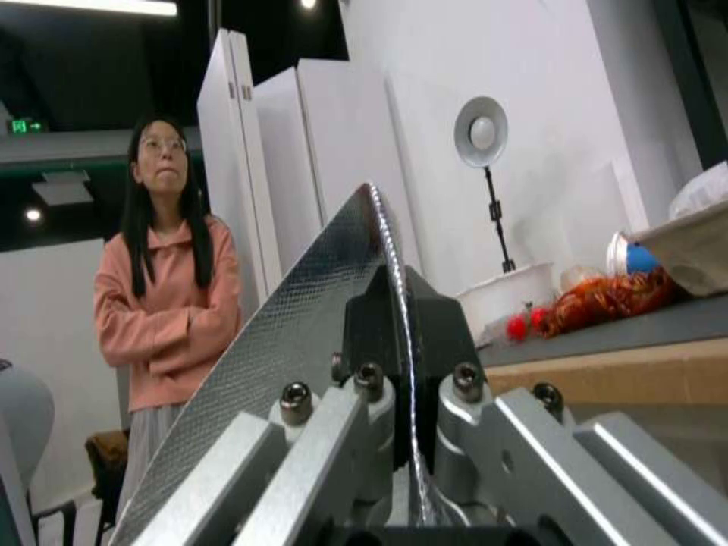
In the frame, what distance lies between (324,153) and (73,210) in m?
5.054

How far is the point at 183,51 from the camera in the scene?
3864 mm

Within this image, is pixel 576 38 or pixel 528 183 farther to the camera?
pixel 528 183

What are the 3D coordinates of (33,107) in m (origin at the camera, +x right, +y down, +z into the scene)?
(-3.343, -1.313, 3.711)

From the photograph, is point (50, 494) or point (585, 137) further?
point (50, 494)

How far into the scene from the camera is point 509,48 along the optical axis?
1118 millimetres

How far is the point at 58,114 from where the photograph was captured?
152.82 inches

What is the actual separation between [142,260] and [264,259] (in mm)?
352

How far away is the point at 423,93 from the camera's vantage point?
1.537m

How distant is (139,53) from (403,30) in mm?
3316

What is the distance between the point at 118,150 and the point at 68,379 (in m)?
1.875

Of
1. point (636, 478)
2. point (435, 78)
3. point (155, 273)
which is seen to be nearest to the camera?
point (636, 478)

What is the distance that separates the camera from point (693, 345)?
220mm

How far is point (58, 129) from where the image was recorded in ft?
13.189

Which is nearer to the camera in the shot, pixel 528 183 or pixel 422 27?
pixel 528 183

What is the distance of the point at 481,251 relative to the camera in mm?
1340

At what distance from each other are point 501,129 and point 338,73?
0.980 m

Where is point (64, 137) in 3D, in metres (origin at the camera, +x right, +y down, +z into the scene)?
(-3.044, -1.086, 3.724)

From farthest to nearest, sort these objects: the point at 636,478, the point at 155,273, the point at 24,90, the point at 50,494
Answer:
the point at 24,90, the point at 50,494, the point at 155,273, the point at 636,478

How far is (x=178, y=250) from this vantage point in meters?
1.098

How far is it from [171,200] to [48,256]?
2866 millimetres

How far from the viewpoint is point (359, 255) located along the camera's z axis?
16.0 centimetres

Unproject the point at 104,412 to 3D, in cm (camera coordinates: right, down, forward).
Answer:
(-214.8, 82.1, 304.1)
